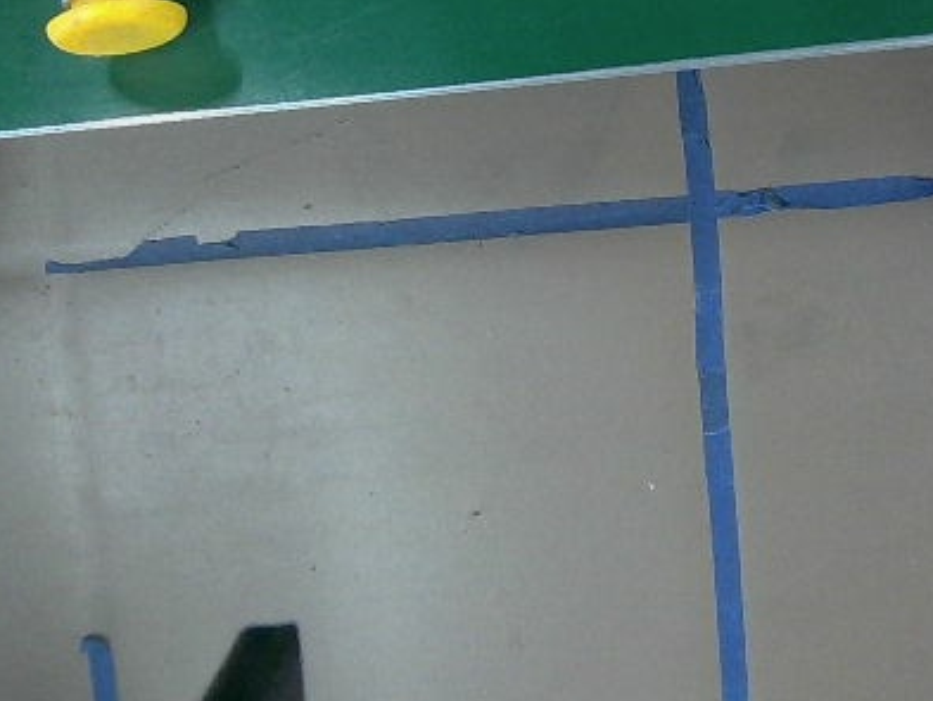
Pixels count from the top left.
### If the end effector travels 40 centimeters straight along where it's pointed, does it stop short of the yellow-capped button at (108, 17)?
no

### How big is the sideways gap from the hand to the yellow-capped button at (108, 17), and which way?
left: 5.4 inches

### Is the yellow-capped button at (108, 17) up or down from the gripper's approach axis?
up

